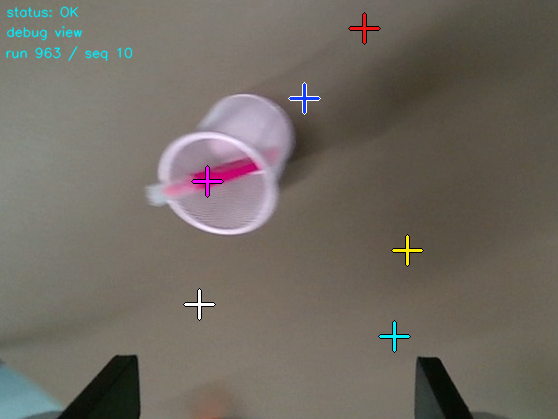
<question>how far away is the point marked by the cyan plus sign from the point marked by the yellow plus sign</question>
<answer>12.8 centimeters.</answer>
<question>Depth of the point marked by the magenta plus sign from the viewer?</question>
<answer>37.9 centimeters.</answer>
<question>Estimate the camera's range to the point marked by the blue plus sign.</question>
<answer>40.7 centimeters.</answer>
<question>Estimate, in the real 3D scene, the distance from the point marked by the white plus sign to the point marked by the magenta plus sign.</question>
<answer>24.2 centimeters.</answer>
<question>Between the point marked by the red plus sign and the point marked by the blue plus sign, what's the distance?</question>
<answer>7.8 centimeters.</answer>
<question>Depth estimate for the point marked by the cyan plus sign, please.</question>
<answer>54.8 centimeters.</answer>
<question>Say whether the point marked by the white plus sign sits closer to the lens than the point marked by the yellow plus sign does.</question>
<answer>No.</answer>
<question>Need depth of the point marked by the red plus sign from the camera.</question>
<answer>36.5 centimeters.</answer>
